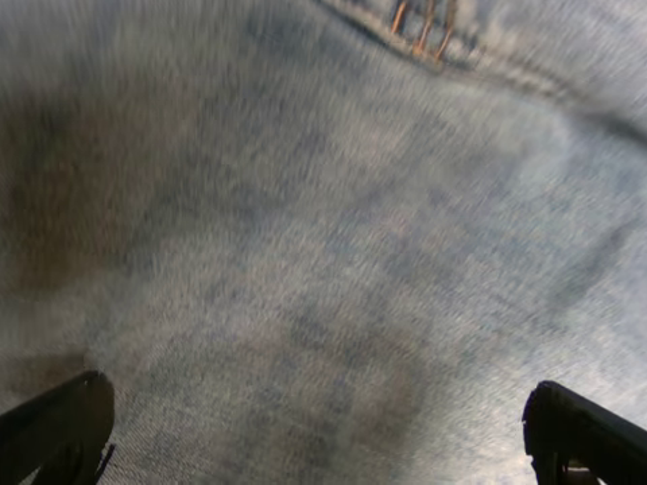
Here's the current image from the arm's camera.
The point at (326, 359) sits 12 centimeters from the camera.
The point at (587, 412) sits 8 centimeters from the camera.
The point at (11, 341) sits 10 centimeters from the camera.
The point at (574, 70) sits 13 centimeters from the camera.
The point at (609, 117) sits 14 centimeters from the camera.
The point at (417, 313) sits 13 centimeters from the camera.
